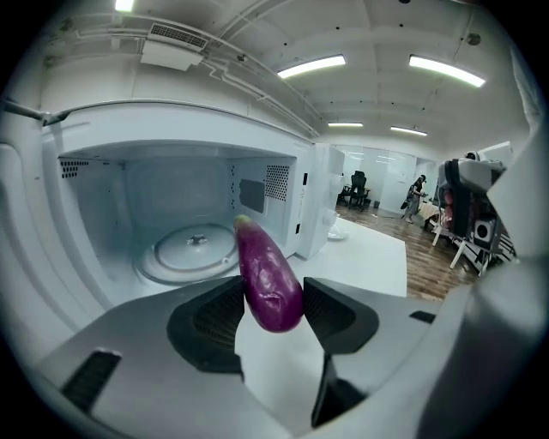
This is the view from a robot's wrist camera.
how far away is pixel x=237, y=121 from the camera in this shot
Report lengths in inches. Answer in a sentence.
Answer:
The distance between the lens and pixel x=237, y=121 is 4 inches.
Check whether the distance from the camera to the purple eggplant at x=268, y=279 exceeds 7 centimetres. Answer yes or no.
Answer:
yes
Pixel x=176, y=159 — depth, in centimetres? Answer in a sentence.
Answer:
Pixel x=176, y=159 lies at roughly 27 centimetres from the camera.
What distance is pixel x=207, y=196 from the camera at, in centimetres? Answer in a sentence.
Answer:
Pixel x=207, y=196 sits 36 centimetres from the camera.
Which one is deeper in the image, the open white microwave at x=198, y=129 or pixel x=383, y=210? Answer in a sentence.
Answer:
Of the two, pixel x=383, y=210 and the open white microwave at x=198, y=129, the farther is pixel x=383, y=210.
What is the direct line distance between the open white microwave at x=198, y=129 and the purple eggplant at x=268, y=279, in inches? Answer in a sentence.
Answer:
Between the open white microwave at x=198, y=129 and the purple eggplant at x=268, y=279, the distance is 5 inches.
